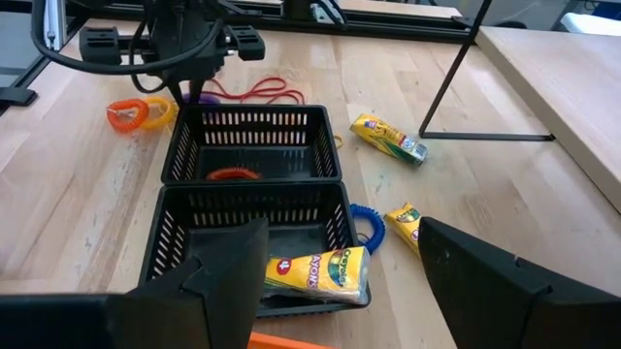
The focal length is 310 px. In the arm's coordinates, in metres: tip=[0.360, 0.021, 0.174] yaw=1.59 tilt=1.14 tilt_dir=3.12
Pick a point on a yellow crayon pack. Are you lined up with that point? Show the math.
Yellow crayon pack: pixel (320, 274)
Spot straight below the gripper: below the picture
Gap right in the picture: about 0.004 m
Gap up in the picture: about 0.040 m
Picture right, in the arm's axes = (cos(yaw), sin(yaw)) = (cos(1.59), sin(1.59)) = (-0.019, 1.000)
Picture up, in the arm's axes = (-sin(yaw), cos(yaw)) = (-1.000, -0.019)
Move = gap right * picture right + gap up * picture up = 0.004 * (-0.019, 1.000) + 0.040 * (-1.000, -0.019) = (-0.040, 0.003) m
Target = tip + move = (0.360, 0.021) + (-0.040, 0.003) = (0.320, 0.024) m
Length of the move = sqrt((-0.040)^2 + 0.003^2) = 0.040 m
Lined up (within 0.02 m)? 0.040 >= 0.02, so no
